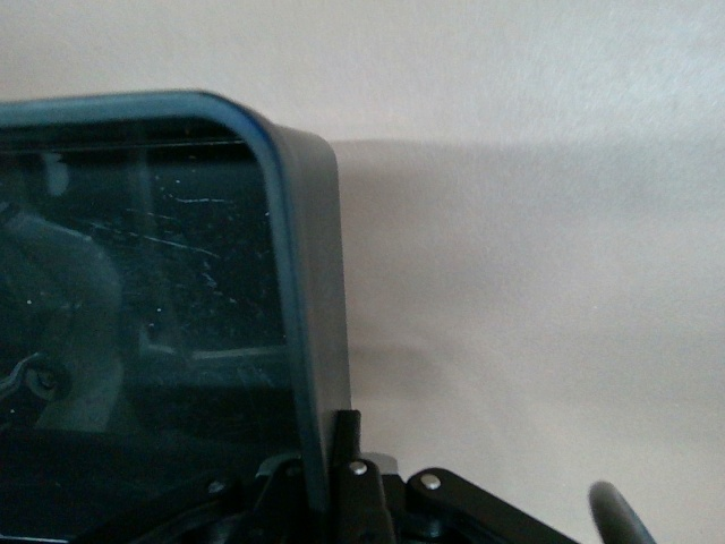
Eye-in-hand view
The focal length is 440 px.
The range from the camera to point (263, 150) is 8.6 cm.
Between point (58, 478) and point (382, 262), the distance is 20.2 cm.
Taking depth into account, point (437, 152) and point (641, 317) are 12.0 cm apart.
